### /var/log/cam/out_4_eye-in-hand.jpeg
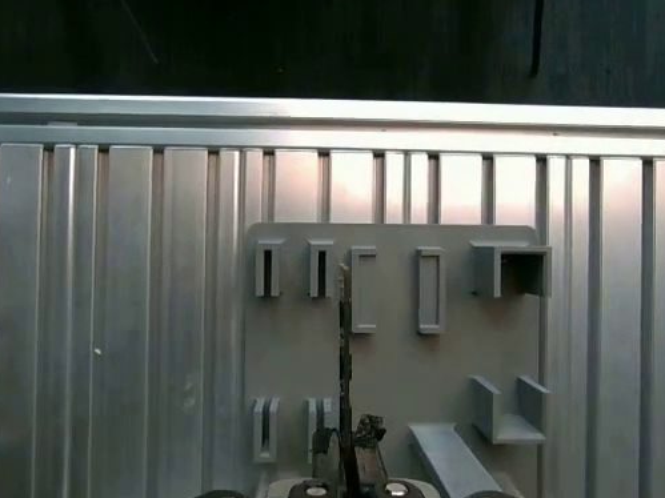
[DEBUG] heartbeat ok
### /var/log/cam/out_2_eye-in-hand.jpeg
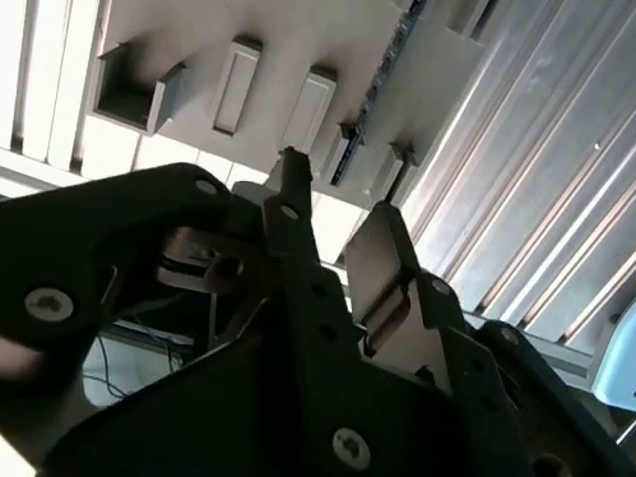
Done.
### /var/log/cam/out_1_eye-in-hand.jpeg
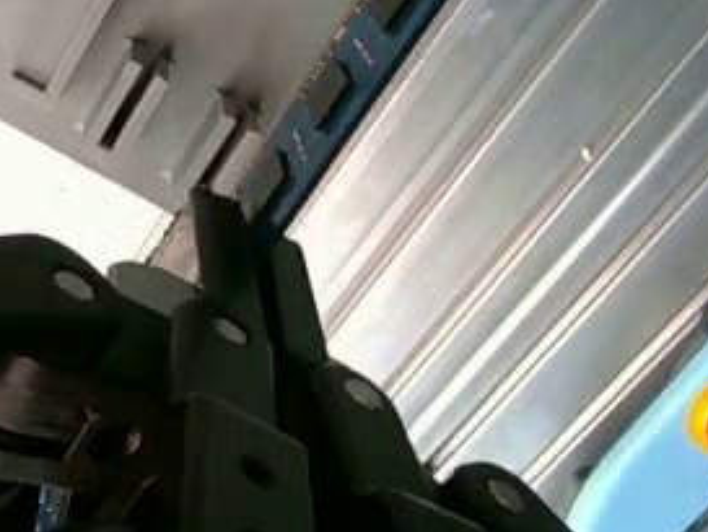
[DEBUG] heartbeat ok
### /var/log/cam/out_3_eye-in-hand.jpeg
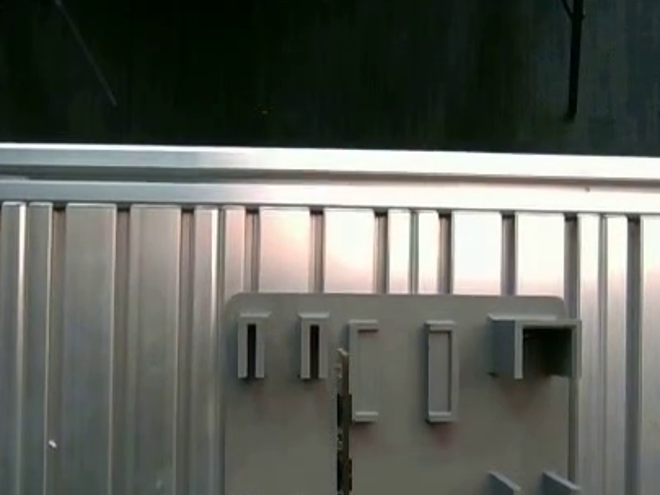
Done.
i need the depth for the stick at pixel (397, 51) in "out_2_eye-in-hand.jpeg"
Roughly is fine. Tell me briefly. Around 284 millimetres.
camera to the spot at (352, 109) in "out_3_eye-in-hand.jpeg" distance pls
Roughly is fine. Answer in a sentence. It's about 1251 millimetres away.
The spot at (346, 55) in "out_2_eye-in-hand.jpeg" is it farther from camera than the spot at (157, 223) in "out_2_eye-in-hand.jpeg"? yes
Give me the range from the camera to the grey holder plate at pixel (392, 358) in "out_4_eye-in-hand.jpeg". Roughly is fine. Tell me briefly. Maybe 375 millimetres.
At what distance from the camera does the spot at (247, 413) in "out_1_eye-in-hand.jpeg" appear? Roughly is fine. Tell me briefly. Estimated at 113 millimetres.
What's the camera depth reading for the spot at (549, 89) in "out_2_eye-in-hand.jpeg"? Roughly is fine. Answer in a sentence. The spot at (549, 89) in "out_2_eye-in-hand.jpeg" sits about 312 millimetres away.
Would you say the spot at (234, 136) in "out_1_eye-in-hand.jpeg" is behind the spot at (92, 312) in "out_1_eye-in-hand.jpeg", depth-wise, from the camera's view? yes
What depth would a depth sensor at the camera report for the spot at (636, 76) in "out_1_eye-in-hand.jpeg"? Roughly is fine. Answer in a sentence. Its depth is about 389 millimetres.
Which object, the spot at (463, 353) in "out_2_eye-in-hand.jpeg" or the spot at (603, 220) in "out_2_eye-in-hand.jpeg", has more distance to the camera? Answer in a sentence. I think the spot at (603, 220) in "out_2_eye-in-hand.jpeg".
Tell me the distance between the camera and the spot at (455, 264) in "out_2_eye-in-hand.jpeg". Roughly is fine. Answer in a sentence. The depth is 380 millimetres.
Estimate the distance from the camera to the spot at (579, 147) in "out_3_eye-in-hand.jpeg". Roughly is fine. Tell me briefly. 1279 millimetres, roughly.
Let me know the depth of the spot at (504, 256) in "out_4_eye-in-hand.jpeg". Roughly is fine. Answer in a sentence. It's roughly 373 millimetres from the lens.
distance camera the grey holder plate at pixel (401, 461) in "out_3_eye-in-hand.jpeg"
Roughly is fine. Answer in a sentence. It's 380 millimetres away.
